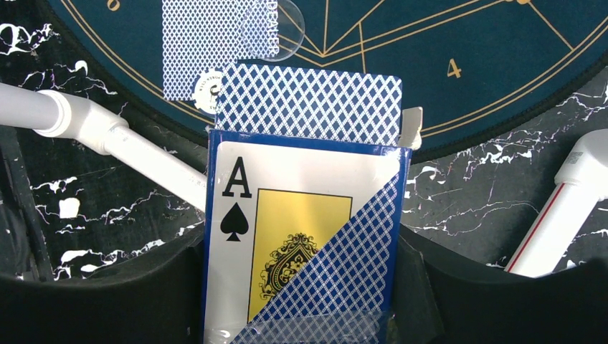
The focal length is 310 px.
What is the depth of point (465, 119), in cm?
24.6
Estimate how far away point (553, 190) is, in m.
0.237
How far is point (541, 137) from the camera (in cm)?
24.7
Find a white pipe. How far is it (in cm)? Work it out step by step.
Location: (28, 109)
Opposite edges: (25, 128), (30, 91)
Apparent size = √((30 - 25)² + (128 - 91)²) = 37 px
True size ≈ 2.4 cm
Depth = focal length × true size / apparent size = 310 × 2.4 / 37 = 20.1 cm
